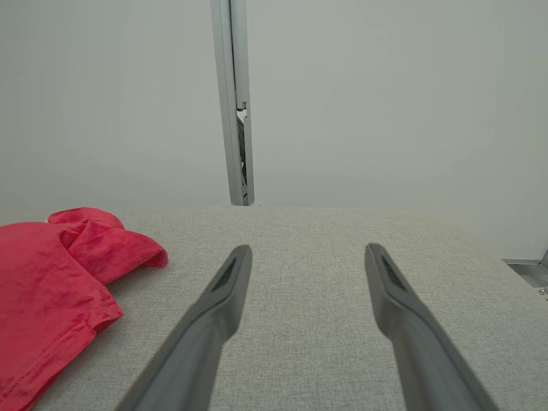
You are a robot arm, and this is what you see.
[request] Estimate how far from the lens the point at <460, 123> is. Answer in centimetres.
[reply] approximately 68.8 centimetres
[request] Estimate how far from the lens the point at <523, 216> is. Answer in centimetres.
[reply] approximately 77.3 centimetres
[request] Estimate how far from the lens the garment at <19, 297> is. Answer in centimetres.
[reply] approximately 22.2 centimetres
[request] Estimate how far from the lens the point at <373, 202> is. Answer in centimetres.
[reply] approximately 80.0 centimetres
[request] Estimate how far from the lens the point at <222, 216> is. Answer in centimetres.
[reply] approximately 45.4 centimetres
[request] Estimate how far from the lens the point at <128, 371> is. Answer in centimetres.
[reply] approximately 20.7 centimetres
